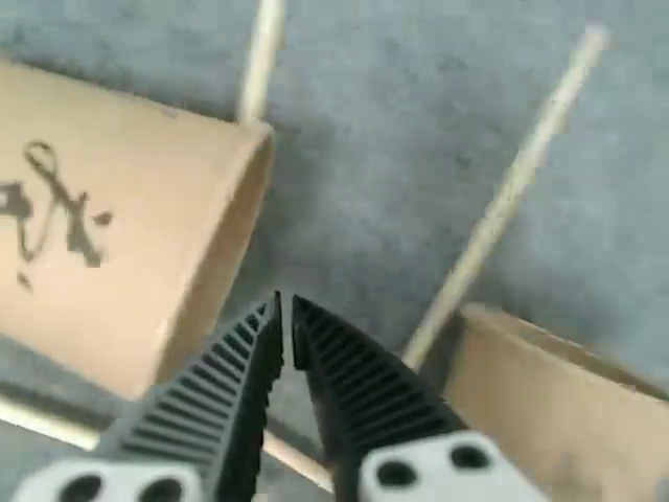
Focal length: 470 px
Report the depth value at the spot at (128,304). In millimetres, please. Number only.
99

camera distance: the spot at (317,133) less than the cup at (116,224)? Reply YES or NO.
NO

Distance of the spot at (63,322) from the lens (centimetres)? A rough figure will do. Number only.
10

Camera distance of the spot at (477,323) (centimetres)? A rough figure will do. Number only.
17

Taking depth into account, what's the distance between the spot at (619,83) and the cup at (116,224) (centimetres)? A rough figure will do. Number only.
22

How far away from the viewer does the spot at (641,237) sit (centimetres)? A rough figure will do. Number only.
22

